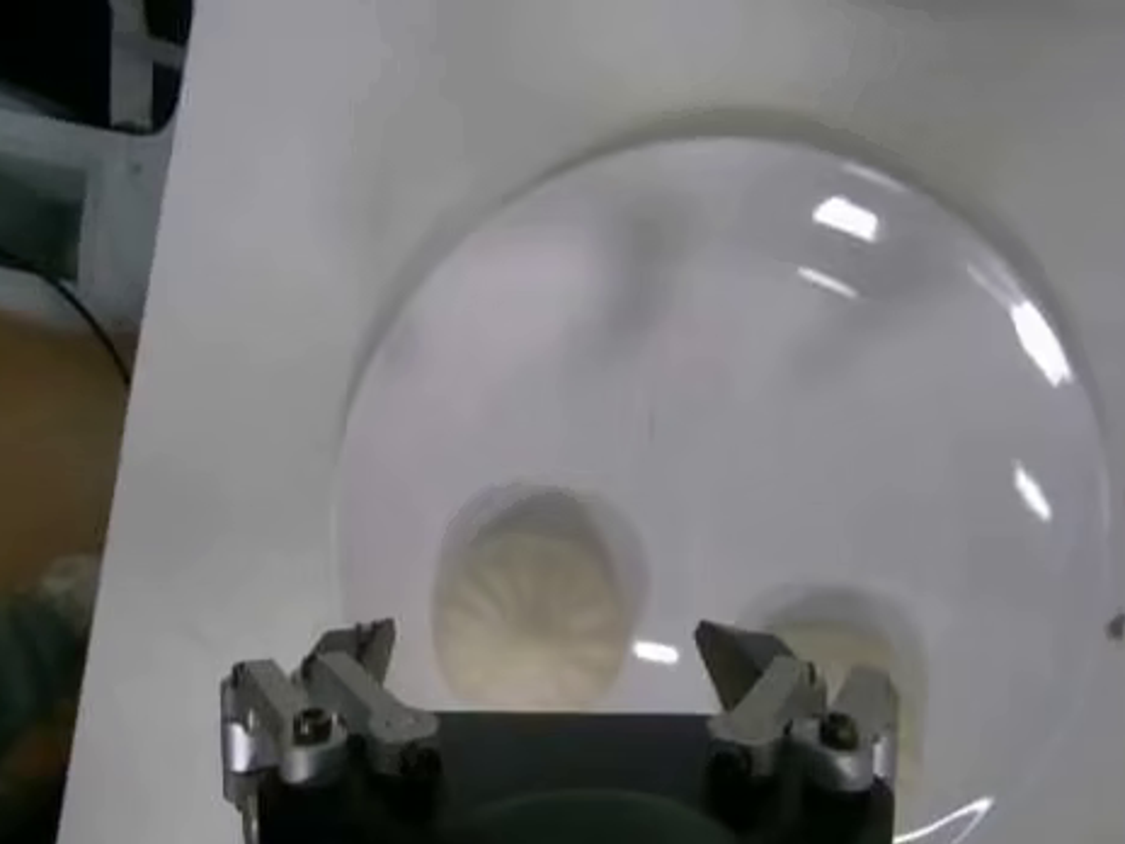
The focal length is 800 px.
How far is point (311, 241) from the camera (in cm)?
34.2
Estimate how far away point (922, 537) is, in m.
0.339
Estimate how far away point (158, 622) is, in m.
0.349
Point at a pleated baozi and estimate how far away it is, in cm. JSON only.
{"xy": [539, 595], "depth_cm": 33.8}
